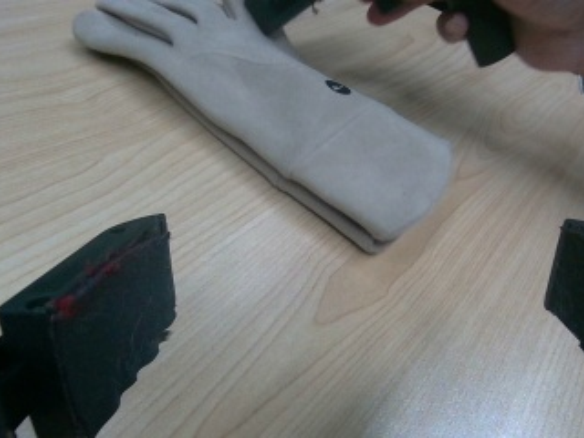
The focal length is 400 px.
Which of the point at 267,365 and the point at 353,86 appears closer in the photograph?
the point at 267,365

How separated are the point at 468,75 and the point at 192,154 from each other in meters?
0.235

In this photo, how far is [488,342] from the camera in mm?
154

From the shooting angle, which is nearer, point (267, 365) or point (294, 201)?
point (267, 365)

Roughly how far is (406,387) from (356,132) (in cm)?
12.0

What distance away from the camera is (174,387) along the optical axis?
5.21 inches

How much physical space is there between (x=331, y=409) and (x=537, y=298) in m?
0.109

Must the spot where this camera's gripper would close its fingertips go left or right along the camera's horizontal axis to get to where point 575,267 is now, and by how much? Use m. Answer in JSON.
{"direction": "right", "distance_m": 0.040}

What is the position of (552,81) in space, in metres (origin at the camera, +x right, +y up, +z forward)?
(0.229, 0.121, 0.329)

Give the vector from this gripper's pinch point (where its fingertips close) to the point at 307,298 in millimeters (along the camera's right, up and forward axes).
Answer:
(-12, -24, 47)

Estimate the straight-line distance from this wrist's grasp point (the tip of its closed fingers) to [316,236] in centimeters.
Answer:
7.0

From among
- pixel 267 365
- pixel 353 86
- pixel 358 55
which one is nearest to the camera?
pixel 267 365

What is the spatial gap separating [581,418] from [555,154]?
18.0cm

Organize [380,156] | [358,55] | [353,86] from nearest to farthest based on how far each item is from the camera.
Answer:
[380,156], [353,86], [358,55]

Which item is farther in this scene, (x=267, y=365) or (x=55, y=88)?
(x=55, y=88)

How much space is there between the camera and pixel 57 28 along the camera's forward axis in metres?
0.279

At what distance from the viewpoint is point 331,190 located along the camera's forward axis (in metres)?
0.184

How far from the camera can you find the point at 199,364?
0.453 feet

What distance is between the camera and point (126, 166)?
0.648ft

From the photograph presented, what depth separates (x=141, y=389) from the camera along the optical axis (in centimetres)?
13.1

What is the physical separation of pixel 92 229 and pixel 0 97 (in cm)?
11.1

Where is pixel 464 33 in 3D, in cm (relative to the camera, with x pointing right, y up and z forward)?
(9.4, 10.1, 20.9)

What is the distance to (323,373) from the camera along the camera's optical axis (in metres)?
0.140

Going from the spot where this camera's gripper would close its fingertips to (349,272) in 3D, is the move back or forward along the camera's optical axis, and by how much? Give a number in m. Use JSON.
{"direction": "forward", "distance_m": 0.058}

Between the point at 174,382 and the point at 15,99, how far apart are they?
18.3 cm

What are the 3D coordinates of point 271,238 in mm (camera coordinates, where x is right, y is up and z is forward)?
(-9, -9, 178)

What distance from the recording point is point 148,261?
0.079 meters
